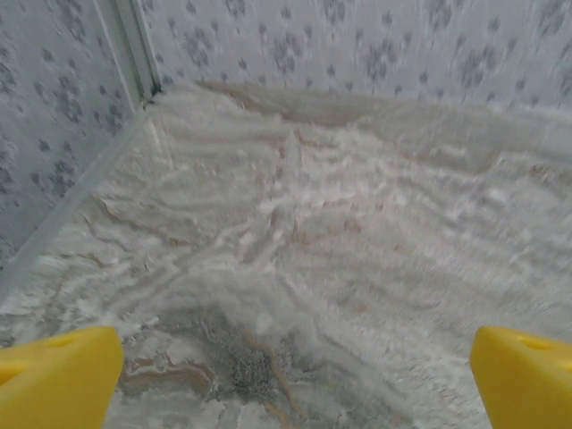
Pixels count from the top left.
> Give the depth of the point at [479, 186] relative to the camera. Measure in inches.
12.7
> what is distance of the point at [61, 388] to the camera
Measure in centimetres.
6.9
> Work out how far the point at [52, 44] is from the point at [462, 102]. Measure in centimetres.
45.6
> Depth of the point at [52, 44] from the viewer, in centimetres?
34.4
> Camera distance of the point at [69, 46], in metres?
0.365
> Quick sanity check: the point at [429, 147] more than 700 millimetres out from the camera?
No.
